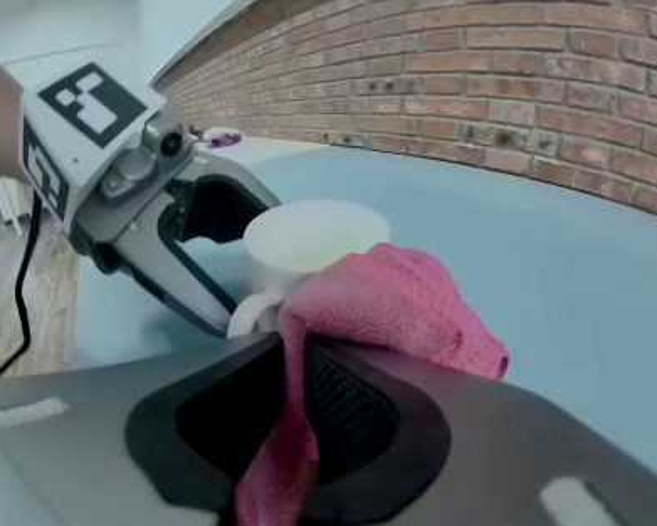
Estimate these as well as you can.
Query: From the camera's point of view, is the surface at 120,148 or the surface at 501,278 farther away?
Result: The surface at 501,278.
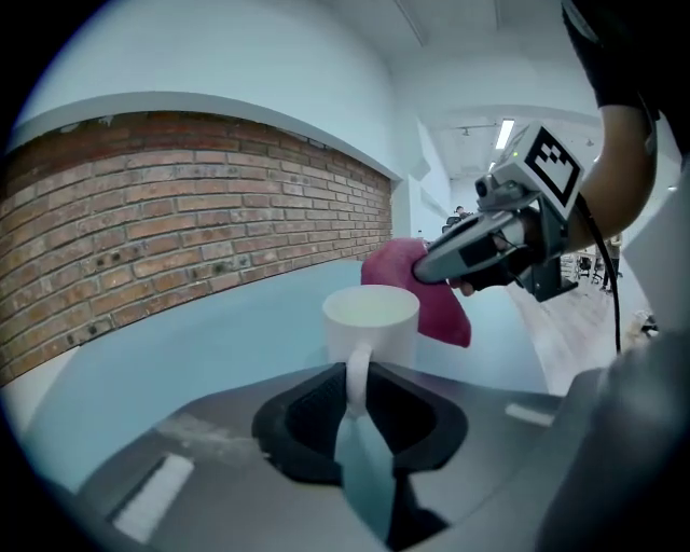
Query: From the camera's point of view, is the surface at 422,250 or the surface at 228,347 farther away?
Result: The surface at 228,347.
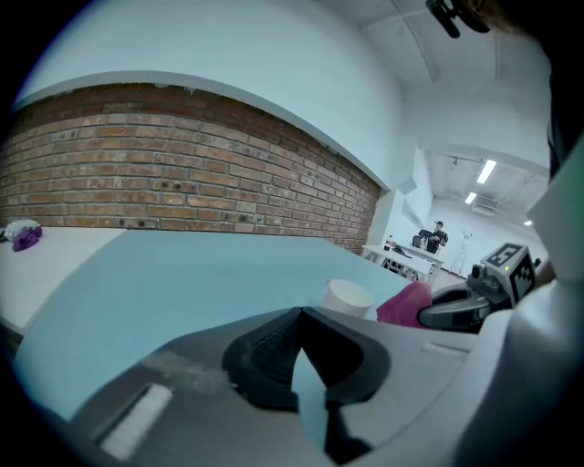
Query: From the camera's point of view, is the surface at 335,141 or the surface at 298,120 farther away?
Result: The surface at 335,141.
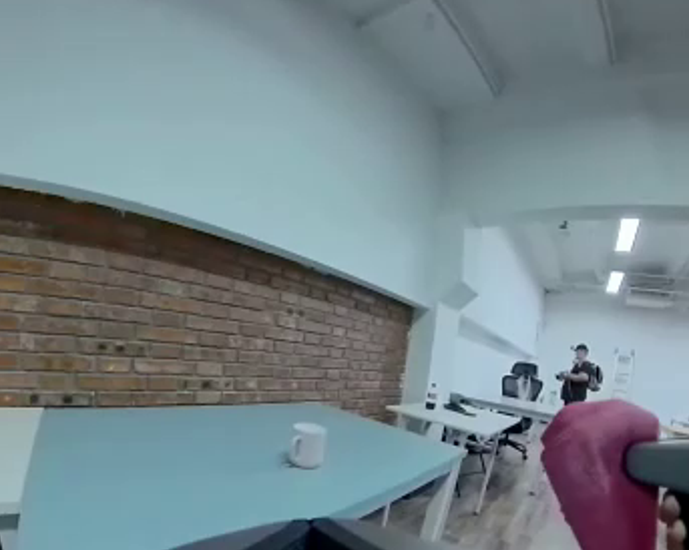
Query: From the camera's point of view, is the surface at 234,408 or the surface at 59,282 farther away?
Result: The surface at 234,408.
